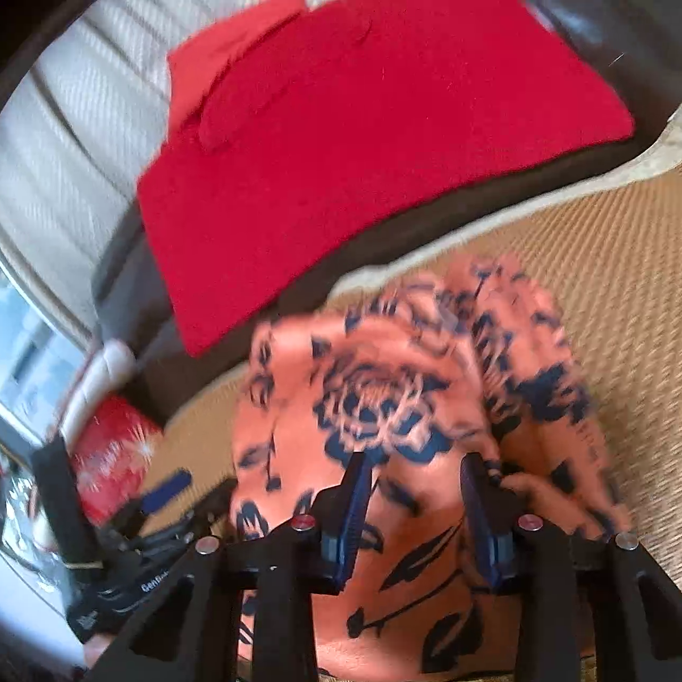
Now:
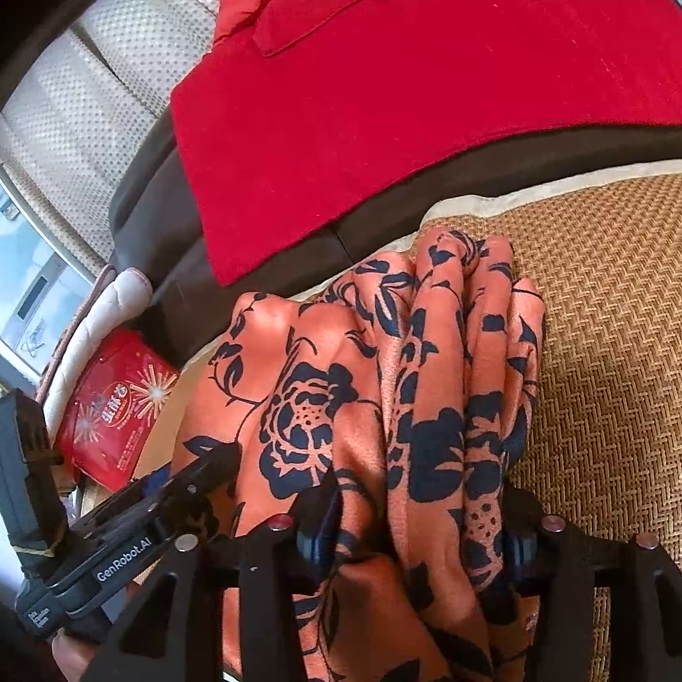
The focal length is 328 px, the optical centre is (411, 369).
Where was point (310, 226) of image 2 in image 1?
[259, 300]
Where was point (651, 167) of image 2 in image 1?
[547, 197]
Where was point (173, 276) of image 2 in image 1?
[152, 347]
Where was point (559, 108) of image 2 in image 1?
[456, 161]
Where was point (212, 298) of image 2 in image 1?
[187, 367]
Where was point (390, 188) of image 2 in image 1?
[320, 261]
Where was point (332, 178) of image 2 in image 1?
[272, 256]
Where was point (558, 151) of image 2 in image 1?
[459, 202]
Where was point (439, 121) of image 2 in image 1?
[353, 195]
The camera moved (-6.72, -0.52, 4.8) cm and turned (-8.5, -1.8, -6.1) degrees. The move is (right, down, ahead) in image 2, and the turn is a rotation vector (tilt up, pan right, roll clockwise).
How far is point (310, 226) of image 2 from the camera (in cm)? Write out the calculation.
Match in image 1: (259, 300)
Lens distortion: too large to triangulate
Estimated depth: about 38.8 cm
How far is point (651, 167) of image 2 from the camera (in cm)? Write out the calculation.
Match in image 1: (547, 197)
Lens distortion: too large to triangulate
Estimated depth: about 20.0 cm
